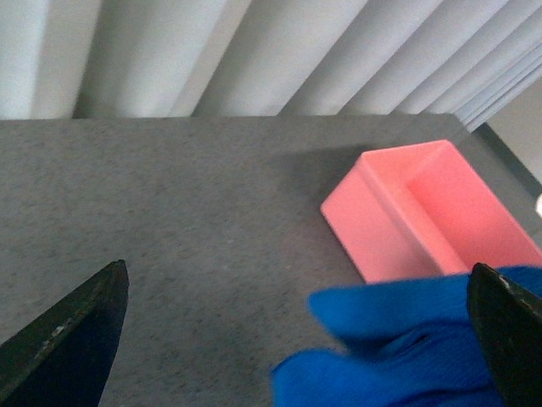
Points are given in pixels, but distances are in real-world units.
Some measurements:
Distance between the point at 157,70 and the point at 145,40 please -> Estimated: 0.04 m.
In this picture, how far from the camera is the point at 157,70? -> The camera is 0.44 m from the point at 157,70.
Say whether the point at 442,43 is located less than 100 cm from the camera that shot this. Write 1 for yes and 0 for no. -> 1
